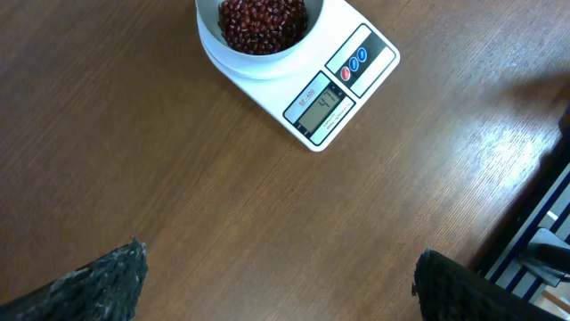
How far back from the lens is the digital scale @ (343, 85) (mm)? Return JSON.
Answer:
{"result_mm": 330}
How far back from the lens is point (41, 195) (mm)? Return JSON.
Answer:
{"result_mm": 347}
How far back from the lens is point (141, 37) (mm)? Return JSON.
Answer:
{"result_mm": 354}
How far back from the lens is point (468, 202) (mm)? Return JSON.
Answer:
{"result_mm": 341}
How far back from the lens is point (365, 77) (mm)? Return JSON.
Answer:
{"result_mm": 331}
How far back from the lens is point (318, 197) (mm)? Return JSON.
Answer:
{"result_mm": 343}
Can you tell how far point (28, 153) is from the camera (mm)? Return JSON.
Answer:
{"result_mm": 350}
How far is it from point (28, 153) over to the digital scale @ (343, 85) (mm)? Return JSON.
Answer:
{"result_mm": 388}
